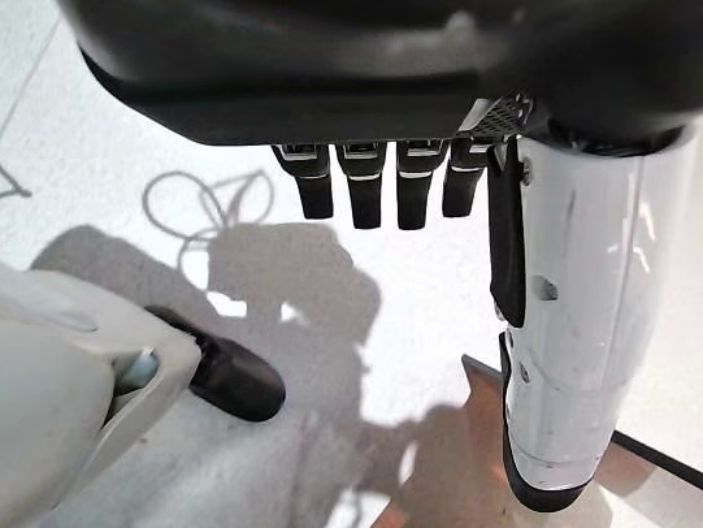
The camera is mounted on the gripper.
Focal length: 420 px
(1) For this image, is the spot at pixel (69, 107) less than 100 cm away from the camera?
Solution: yes
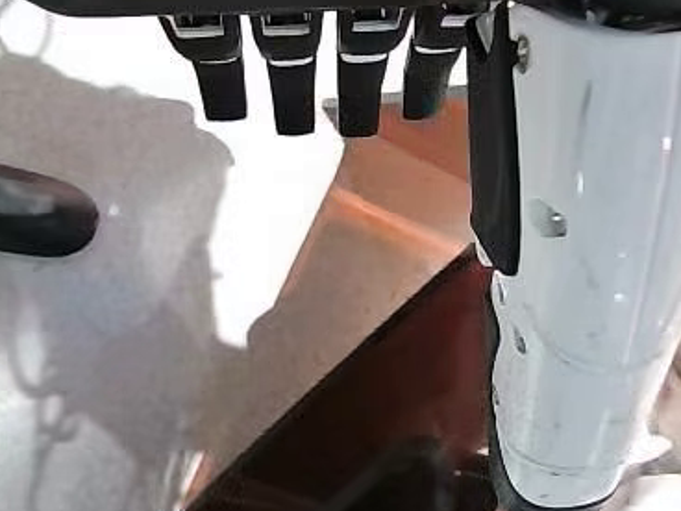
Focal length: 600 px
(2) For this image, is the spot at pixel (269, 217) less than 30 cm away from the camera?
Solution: no
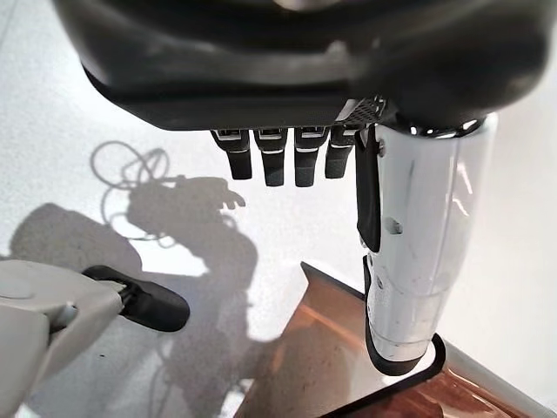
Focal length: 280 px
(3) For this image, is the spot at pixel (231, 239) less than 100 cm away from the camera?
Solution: yes
